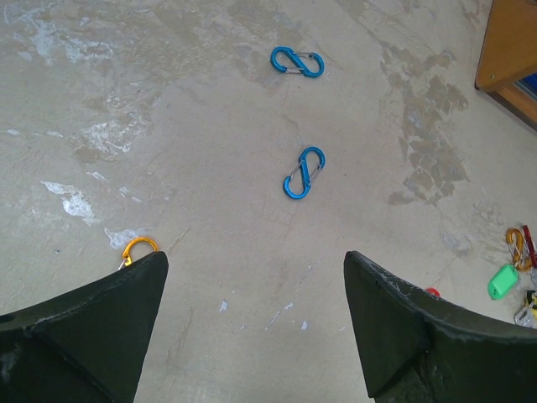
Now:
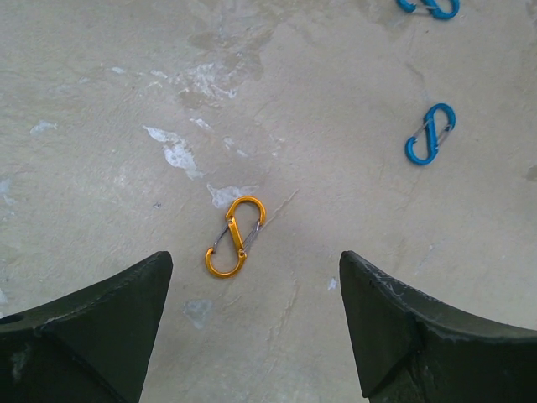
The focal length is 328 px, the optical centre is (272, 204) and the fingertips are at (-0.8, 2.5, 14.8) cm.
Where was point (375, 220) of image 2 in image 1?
[259, 248]
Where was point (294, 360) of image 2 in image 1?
[192, 375]
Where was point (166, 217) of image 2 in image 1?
[66, 261]
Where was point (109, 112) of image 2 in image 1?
[5, 170]
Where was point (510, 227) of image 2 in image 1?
[376, 245]
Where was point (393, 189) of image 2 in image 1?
[274, 220]
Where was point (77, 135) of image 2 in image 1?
out of view
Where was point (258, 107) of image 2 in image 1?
[150, 158]
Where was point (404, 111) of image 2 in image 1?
[282, 154]
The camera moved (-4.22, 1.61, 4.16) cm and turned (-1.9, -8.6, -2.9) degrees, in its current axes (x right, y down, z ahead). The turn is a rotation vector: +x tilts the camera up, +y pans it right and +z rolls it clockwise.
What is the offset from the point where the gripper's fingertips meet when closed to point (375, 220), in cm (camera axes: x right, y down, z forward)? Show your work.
Same point in image 1: (259, 248)
Lens distortion: small
With the camera's turn undone = (259, 248) rotated by (1.9, 8.6, 2.9) degrees = (306, 238)
Disparity in x = 306 - 375 = -69 px
Pixels from centre = 306 - 272 = 34 px
Depth = (focal length · move right - pixels from centre · move ahead) / disparity = (328 · (-4.22) - 34 · 4.16) / (-69) = (-1384.16 - 141.44) / (-69) = -1525.6 / (-69) = 22.1 cm
Right of the camera = (x - centre x) · depth / focal length = (375 - 272) · 22.1 / 328 = 6.9 cm
Down from the camera = (y - centre y) · depth / focal length = (220 - 204) · 22.1 / 328 = 1.1 cm
From the fingertips = (right, down, depth) - fingertips = (6.9, 1.1, 22.1) - (-0.8, 2.5, 14.8) = (7.7, -1.4, 7.3) cm
Between the fingers? no
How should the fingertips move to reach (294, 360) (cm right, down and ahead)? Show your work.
Same point in image 1: (192, 375)
Lens distortion: small
With the camera's turn undone = (192, 375) rotated by (1.9, 8.6, 2.9) degrees = (236, 354)
Disparity in x = 236 - 294 = -58 px
Pixels from centre = 236 - 272 = -36 px
Depth = (focal length · move right - pixels from centre · move ahead) / disparity = (328 · (-4.22) - (-36) · 4.16) / (-58) = (-1384.16 - (-149.76)) / (-58) = -1234.4 / (-58) = 21.3 cm
Right of the camera = (x - centre x) · depth / focal length = (294 - 272) · 21.3 / 328 = 1.4 cm
Down from the camera = (y - centre y) · depth / focal length = (360 - 204) · 21.3 / 328 = 10.1 cm
From the fingertips = (right, down, depth) - fingertips = (1.4, 10.1, 21.3) - (-0.8, 2.5, 14.8) = (2.2, 7.6, 6.5) cm
Between the fingers? no
